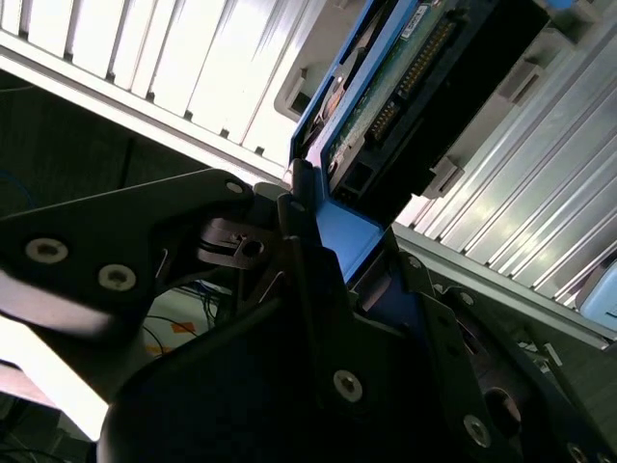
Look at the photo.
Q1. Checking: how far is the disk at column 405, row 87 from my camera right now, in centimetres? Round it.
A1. Estimated at 12 cm.

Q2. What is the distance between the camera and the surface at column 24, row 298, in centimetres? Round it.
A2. Roughly 6 cm from the viewpoint.

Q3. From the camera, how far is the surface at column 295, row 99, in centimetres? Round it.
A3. I'd say 35 cm.

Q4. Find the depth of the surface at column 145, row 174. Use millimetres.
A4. About 1292 mm from the camera.

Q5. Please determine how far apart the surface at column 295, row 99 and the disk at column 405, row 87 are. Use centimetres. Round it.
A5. ~25 cm

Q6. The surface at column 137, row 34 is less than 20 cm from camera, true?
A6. No

